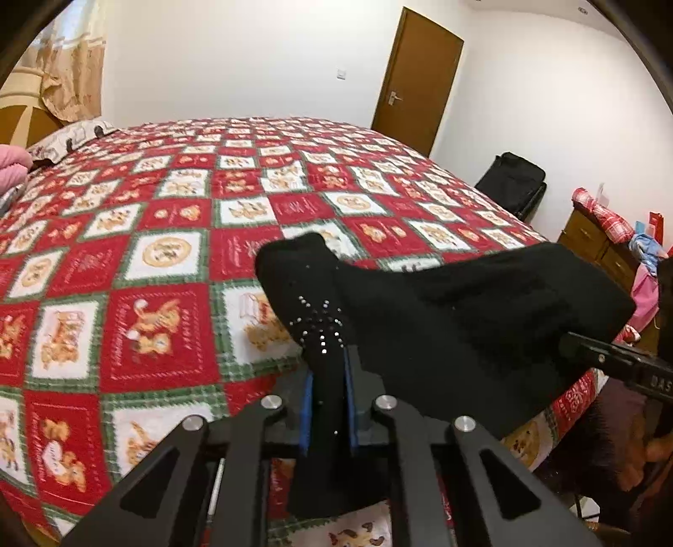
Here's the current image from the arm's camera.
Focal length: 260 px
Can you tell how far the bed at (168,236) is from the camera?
24.3cm.
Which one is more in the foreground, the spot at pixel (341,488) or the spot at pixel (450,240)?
The spot at pixel (341,488).
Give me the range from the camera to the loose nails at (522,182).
No loose nails in this image.
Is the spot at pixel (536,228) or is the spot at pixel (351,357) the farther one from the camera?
The spot at pixel (536,228).
